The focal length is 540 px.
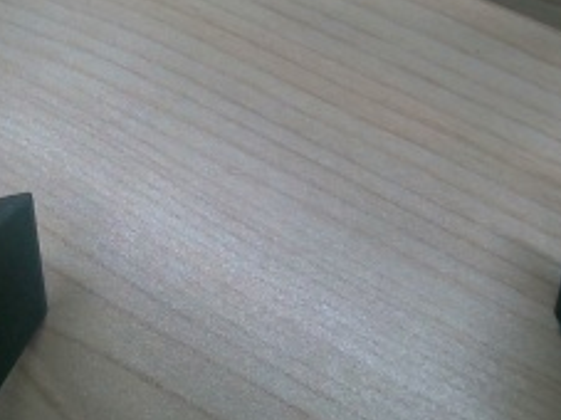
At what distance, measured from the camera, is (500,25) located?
95 millimetres

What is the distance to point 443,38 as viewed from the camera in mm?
93

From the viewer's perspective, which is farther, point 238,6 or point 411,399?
point 238,6

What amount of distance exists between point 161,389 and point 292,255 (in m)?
0.024

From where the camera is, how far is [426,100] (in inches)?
3.44

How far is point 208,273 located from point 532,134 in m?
0.054

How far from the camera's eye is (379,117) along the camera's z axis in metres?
0.086

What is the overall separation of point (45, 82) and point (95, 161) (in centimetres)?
1.8

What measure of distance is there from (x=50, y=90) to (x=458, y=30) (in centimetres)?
7.1

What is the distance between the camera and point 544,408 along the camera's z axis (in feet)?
0.225

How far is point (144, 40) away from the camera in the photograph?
0.090 metres

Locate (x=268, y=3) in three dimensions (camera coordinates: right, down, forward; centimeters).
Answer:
(-0.2, -3.7, 9.5)

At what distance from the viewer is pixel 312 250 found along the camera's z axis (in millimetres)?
76

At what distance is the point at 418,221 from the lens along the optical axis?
7.8 cm

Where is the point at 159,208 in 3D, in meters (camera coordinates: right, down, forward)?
(-0.018, 0.000, 0.078)

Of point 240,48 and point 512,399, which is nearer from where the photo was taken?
point 512,399

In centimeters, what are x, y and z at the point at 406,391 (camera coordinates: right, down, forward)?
(1.5, 2.2, 6.9)

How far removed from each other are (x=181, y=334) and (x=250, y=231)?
17 mm

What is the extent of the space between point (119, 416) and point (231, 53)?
0.192 ft

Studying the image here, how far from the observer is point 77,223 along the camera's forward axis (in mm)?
76
